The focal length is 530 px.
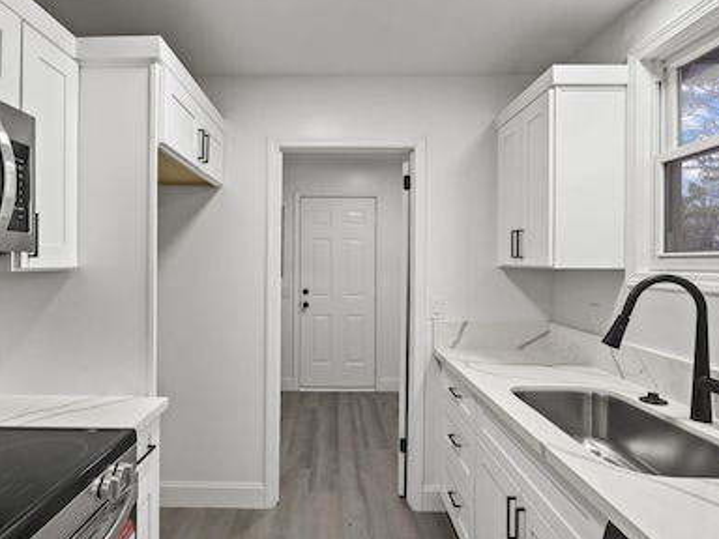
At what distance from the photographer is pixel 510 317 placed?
3029mm

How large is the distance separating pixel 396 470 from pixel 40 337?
244cm

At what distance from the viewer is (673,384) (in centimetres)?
194

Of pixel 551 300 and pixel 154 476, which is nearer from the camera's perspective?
pixel 154 476

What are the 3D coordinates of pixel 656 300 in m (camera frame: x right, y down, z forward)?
(1.13, 0.12, 2.10)

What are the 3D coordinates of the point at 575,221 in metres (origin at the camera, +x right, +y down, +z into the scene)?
(0.91, -0.20, 2.32)

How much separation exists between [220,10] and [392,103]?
1.13 m

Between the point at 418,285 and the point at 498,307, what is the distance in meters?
0.47

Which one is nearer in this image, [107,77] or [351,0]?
[107,77]

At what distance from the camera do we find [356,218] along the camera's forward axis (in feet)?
18.3

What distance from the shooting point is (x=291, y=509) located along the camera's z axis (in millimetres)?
2939

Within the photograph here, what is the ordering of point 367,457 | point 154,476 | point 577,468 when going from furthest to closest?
point 367,457, point 154,476, point 577,468

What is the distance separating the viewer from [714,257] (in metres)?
1.90

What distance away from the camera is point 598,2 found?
7.42ft

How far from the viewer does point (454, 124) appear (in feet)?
9.98

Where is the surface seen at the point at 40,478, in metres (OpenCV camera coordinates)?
(-0.71, 0.47, 1.14)

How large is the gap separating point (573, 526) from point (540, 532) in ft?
0.83

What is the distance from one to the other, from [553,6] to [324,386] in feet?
13.8

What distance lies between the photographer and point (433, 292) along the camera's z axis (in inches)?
119

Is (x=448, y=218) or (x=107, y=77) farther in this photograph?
(x=448, y=218)

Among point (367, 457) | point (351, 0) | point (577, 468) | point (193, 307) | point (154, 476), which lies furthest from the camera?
point (367, 457)

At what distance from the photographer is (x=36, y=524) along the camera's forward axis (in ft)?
3.21

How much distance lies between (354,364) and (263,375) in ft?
8.90
